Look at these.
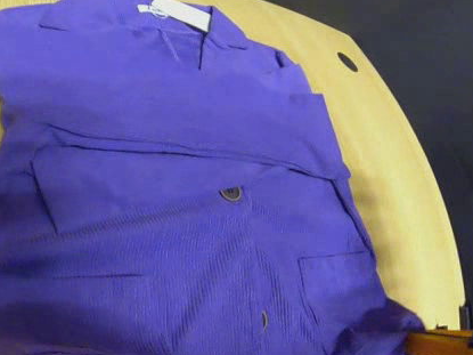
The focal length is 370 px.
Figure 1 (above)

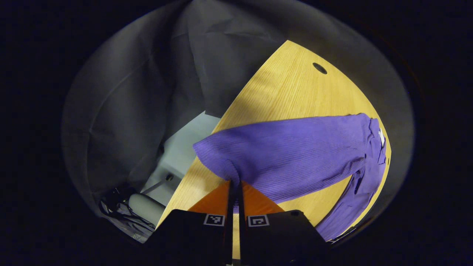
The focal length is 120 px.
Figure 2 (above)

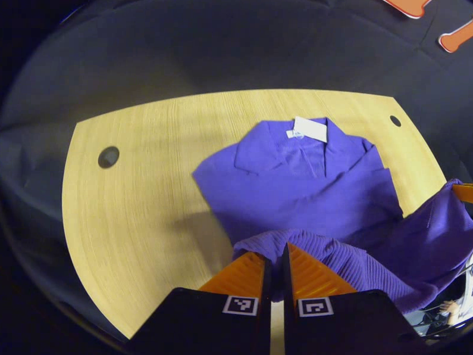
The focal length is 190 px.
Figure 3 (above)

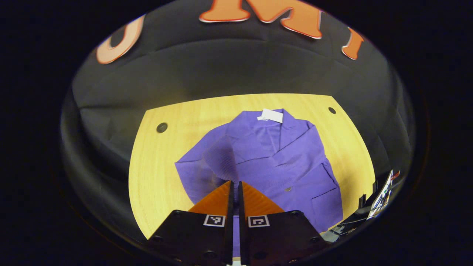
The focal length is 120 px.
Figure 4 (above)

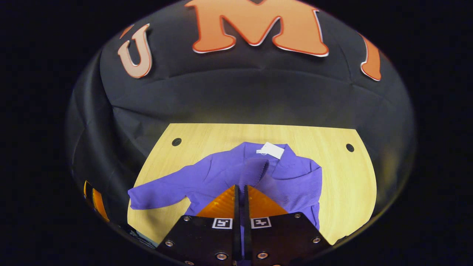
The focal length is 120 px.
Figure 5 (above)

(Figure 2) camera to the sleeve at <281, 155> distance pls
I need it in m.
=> 0.163 m.
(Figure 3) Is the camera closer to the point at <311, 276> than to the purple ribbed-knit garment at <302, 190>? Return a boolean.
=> True
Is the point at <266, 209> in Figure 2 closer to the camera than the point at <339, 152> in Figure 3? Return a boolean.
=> True
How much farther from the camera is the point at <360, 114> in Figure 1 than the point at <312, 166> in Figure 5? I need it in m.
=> 0.252 m.
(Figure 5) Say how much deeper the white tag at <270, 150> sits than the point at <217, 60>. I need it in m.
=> 0.173 m.
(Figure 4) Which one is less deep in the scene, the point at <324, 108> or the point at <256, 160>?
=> The point at <256, 160>.
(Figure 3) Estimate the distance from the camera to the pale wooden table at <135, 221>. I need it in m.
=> 0.308 m.
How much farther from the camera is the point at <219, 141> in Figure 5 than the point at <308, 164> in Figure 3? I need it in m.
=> 0.145 m.
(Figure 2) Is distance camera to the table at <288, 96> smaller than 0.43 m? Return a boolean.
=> True
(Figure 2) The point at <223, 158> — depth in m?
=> 0.153 m.
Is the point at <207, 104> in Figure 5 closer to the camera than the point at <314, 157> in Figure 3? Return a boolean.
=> False
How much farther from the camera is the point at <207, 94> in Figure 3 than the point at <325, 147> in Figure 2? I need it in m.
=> 0.273 m.
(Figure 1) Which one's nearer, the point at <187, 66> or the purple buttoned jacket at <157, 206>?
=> The purple buttoned jacket at <157, 206>.
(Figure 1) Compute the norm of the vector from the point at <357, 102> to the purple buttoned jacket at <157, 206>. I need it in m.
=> 0.490 m.
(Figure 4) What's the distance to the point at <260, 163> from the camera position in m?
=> 0.365 m.
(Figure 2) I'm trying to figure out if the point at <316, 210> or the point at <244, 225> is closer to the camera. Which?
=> The point at <244, 225>.
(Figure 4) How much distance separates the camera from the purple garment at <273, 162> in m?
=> 0.367 m.
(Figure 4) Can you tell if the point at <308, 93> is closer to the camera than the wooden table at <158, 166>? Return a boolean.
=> False
